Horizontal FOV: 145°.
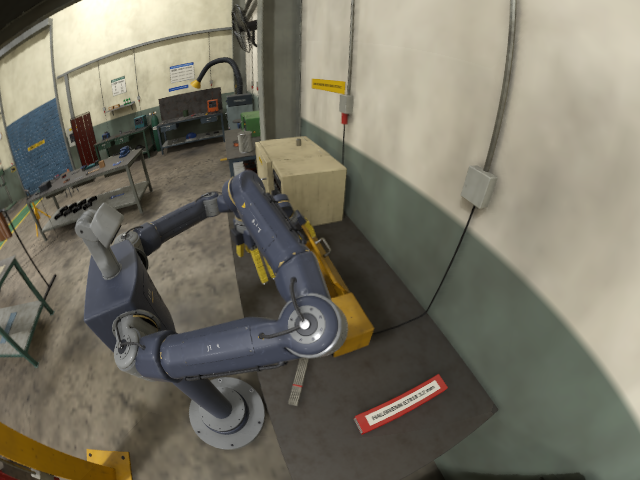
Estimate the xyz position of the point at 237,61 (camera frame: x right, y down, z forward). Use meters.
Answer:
(-2.299, -4.973, 5.586)

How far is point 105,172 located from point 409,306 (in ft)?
13.85

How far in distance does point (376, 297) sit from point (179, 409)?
157.9cm

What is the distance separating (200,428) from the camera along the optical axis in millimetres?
1211

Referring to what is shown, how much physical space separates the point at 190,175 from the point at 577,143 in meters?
5.36

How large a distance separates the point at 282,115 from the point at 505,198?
7.151ft

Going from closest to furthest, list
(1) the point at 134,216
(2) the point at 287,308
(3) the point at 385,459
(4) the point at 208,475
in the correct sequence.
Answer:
(2) the point at 287,308 → (3) the point at 385,459 → (4) the point at 208,475 → (1) the point at 134,216

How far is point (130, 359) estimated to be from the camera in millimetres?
395

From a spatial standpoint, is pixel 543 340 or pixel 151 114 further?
pixel 151 114

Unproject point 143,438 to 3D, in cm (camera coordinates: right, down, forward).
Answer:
(-123.6, 139.0, 107.2)

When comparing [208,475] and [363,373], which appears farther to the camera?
[208,475]

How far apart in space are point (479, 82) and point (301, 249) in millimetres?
741

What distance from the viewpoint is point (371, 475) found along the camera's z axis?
548 millimetres

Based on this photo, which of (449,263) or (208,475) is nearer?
(449,263)

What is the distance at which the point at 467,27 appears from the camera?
0.51 m

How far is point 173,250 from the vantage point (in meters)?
2.70

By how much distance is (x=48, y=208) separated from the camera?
145.57 inches

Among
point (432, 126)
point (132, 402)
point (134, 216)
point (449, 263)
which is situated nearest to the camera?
point (432, 126)

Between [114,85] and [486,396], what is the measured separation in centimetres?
910.7

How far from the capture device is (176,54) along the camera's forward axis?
193.30 inches

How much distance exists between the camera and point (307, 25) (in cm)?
158.7

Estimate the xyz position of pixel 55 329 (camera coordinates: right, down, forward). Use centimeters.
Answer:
(-288.7, 97.7, 154.6)

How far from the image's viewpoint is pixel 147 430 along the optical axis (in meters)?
1.13
